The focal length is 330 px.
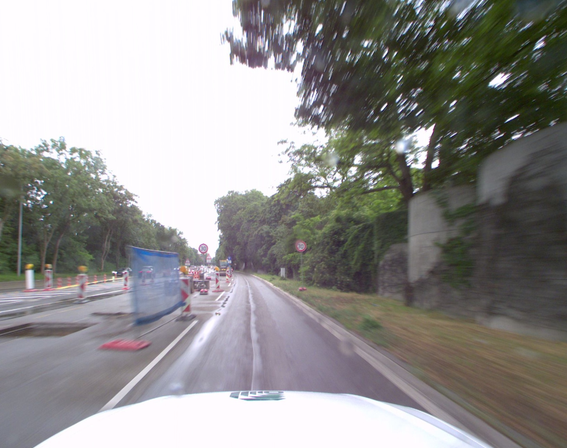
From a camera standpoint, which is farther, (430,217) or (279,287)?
(279,287)

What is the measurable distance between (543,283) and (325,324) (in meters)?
4.49

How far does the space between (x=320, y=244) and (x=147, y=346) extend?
19372 millimetres

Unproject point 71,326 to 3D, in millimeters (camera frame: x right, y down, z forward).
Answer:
(-5972, 2831, 8409)

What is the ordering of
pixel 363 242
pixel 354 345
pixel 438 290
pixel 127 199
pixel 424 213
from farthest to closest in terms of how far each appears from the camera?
1. pixel 127 199
2. pixel 363 242
3. pixel 424 213
4. pixel 438 290
5. pixel 354 345

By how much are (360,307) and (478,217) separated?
13.7 feet

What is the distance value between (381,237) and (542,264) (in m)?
10.3

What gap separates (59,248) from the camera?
4157 centimetres

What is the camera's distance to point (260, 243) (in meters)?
68.9

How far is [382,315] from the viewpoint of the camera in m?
8.56

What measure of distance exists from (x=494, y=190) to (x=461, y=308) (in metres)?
4.31

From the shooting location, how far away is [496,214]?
27.4 ft

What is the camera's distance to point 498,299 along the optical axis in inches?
317

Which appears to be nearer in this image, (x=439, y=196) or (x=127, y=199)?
(x=439, y=196)

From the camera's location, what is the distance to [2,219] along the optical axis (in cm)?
2955

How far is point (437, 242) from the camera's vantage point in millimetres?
11907

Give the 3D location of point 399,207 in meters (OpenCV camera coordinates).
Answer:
(6.25, -0.77, 19.26)

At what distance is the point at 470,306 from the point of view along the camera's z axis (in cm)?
1090

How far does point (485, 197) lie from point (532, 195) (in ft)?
4.94

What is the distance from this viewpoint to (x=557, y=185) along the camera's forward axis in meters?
7.15

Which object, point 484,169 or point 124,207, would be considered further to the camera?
point 124,207

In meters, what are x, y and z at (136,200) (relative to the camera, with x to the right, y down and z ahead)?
(-25.93, -3.93, 56.08)

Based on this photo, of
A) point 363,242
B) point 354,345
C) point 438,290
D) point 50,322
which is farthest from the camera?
point 363,242
